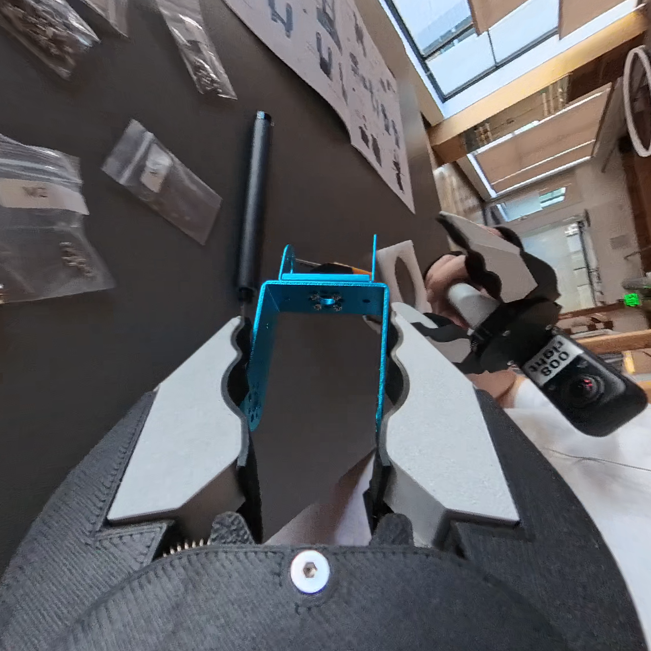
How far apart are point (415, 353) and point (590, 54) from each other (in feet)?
21.975

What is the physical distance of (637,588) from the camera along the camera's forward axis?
0.664 ft

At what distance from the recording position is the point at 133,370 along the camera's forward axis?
6.06 inches

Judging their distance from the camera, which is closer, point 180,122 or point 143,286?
point 143,286

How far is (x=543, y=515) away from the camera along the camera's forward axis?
0.059 metres

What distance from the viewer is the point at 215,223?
8.55 inches

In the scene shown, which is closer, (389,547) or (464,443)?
(389,547)

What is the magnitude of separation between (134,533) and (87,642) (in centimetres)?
1.7

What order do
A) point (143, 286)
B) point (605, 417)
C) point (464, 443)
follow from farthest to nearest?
point (605, 417)
point (143, 286)
point (464, 443)

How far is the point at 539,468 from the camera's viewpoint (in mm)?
68

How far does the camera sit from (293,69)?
336 millimetres

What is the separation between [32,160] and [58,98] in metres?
0.048

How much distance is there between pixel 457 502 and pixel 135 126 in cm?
22.9

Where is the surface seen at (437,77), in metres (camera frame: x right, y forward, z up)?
(1.717, 5.259, 3.757)

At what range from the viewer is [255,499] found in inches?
7.44

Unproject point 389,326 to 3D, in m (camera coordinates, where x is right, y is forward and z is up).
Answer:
(0.025, 0.127, -0.001)

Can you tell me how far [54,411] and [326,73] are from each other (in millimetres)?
417

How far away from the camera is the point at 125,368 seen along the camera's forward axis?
5.95 inches

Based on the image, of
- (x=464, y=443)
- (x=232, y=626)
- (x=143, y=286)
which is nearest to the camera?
(x=232, y=626)

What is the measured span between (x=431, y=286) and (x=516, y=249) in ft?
0.296

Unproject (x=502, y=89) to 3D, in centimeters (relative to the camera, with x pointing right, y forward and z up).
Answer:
(258.1, 501.8, 341.2)

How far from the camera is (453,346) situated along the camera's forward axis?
252 millimetres

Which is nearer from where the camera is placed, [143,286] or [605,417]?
[143,286]
